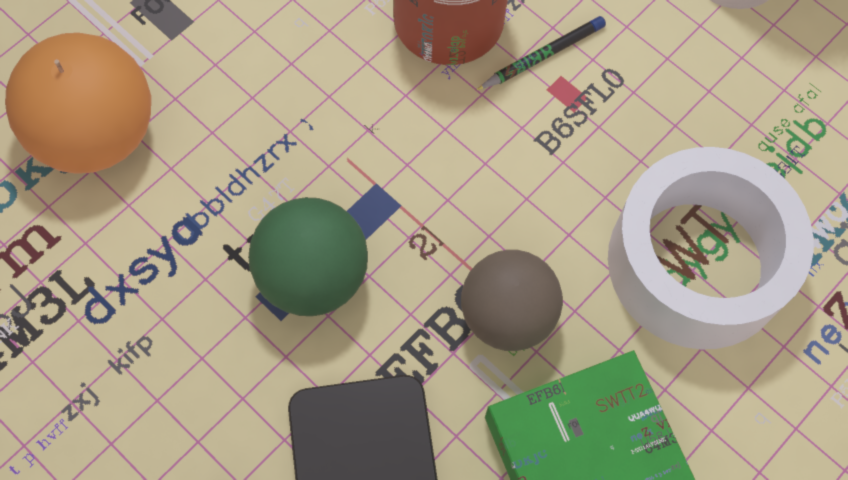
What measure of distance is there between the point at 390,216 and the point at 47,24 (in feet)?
0.842

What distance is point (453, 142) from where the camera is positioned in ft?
2.313

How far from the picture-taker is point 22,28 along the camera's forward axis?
72.9 cm

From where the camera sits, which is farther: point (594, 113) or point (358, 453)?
point (594, 113)

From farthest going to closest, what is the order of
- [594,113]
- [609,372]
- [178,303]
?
[594,113] > [178,303] > [609,372]

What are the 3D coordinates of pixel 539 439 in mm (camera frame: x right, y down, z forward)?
(62, 106, 609)

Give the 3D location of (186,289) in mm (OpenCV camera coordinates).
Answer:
(-139, 29, 667)

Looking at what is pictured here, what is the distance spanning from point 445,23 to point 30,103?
0.786ft

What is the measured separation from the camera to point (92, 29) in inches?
28.72

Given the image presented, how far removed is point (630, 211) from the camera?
2.093 feet

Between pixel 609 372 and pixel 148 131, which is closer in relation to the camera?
pixel 609 372

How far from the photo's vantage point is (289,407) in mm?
635

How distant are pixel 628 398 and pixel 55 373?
0.321 m

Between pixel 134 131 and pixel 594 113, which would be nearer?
pixel 134 131

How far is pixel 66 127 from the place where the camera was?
0.632 meters

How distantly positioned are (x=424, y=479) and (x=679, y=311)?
0.543 ft

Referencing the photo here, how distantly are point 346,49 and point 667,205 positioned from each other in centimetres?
22.4

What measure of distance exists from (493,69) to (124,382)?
295 mm

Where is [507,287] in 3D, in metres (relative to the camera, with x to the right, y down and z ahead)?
(0.045, 0.025, 0.611)

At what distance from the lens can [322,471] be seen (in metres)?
0.622

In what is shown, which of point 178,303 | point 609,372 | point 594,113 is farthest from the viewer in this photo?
point 594,113

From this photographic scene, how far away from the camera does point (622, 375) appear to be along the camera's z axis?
622 millimetres

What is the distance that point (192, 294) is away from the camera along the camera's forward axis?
66.6 cm
